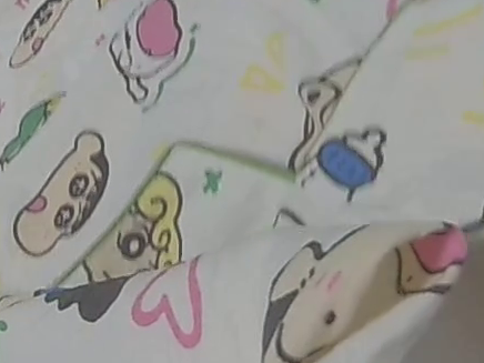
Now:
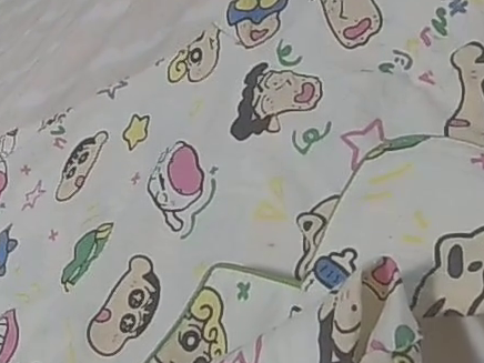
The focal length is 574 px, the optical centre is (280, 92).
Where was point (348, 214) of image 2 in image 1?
[376, 79]
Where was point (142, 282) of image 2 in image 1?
[89, 165]
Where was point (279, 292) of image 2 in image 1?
[262, 187]
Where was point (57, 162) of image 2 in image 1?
[16, 24]
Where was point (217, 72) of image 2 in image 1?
out of view
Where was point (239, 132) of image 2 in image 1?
out of view
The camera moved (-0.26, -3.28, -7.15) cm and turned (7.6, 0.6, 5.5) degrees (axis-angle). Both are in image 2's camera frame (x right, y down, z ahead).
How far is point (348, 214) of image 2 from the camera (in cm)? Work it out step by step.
Match in image 1: (376, 79)
Lens distortion: small
Without the rotation = (376, 79) rotated by (-7.6, -0.6, -5.5) degrees = (372, 146)
Parallax in y = 146 − 214 = -68 px
Pixels from centre = 146 − 92 = 54 px
Depth = (focal length × move down − pixels from centre × move ahead) ÷ parallax = (574 × (-3.28) − 54 × (-7.15)) ÷ (-68) = (-1882.72 − (-386.1)) ÷ (-68) = -1496.62 ÷ (-68) = 22.0 cm
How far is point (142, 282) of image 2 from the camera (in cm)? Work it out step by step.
Match in image 1: (89, 165)
Lens distortion: too large to triangulate
Estimated depth ≈ 28.3 cm
